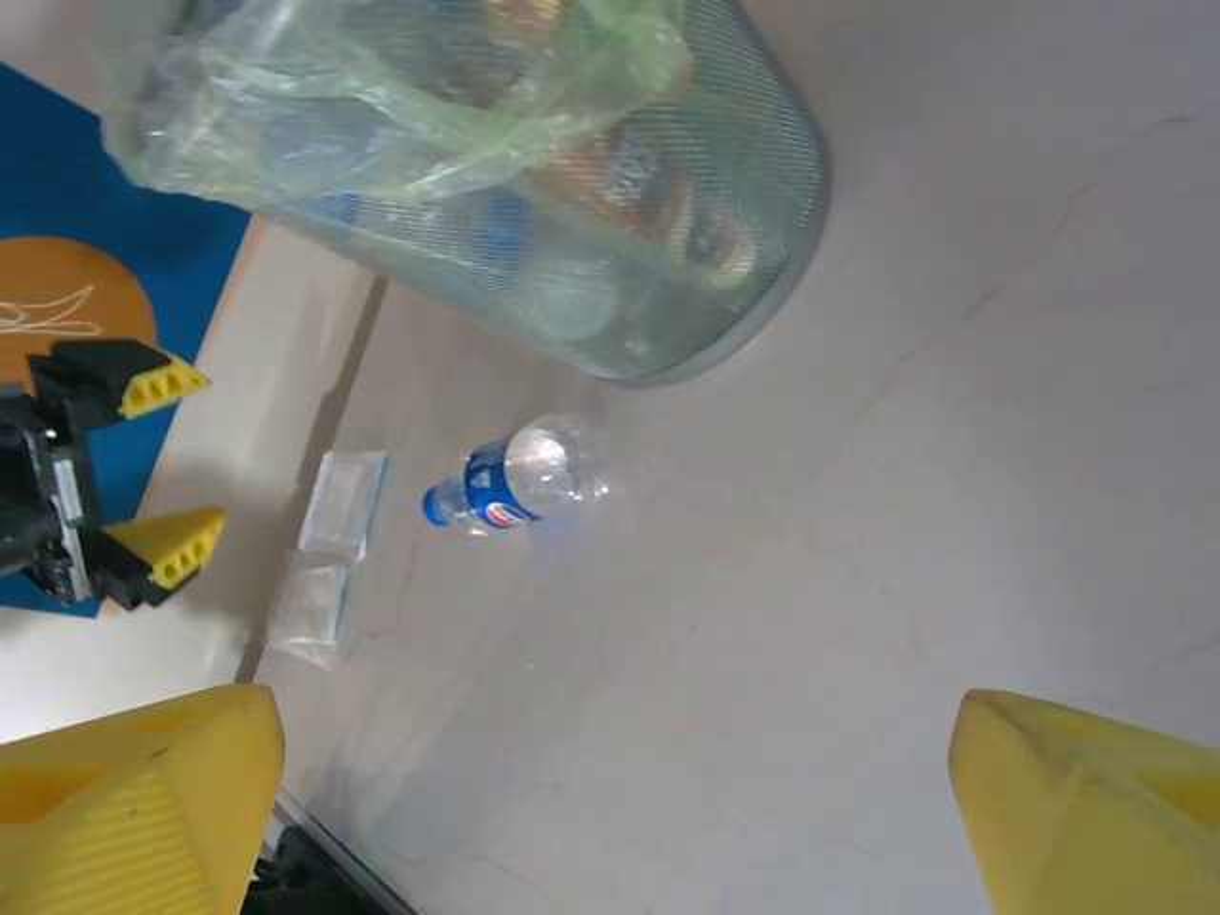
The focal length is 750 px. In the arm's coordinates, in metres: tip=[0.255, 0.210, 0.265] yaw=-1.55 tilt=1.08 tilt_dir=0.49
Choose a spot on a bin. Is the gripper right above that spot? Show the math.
Bin: at (742, 210)
Going straight down, the gripper lands at: (1066, 784)
Error right in the image ≈ -0.074 m
Error up in the image ≈ 0.265 m
Image right, in the arm's axes = (cos(yaw), sin(yaw)) = (cos(-1.55), sin(-1.55)) = (0.021, -1.000)
Image up, in the arm's axes = (-sin(yaw), cos(yaw)) = (1.000, 0.021)
Move = error right * image right + error up * image up = -0.074 * (0.021, -1.000) + 0.265 * (1.000, 0.021) = (0.263, 0.080) m
Goal = tip + move = (0.255, 0.210) + (0.263, 0.080) = (0.518, 0.290) m
Distance to move = sqrt(0.263^2 + 0.080^2) = 0.275 m
Lined up (within 0.02 m)? 0.275 >= 0.02, so no
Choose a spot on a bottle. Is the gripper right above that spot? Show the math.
Bottle: at (515, 477)
Going straight down, the gripper lands at: (1066, 784)
Error right in the image ≈ -0.241 m
Error up in the image ≈ 0.168 m
Image right, in the arm's axes = (cos(yaw), sin(yaw)) = (cos(-1.55), sin(-1.55)) = (0.021, -1.000)
Image up, in the arm's axes = (-sin(yaw), cos(yaw)) = (1.000, 0.021)
Move = error right * image right + error up * image up = -0.241 * (0.021, -1.000) + 0.168 * (1.000, 0.021) = (0.163, 0.245) m
Goal = tip + move = (0.255, 0.210) + (0.163, 0.245) = (0.418, 0.455) m
Distance to move = sqrt(0.163^2 + 0.245^2) = 0.294 m
Lined up (within 0.02 m)? 0.294 >= 0.02, so no
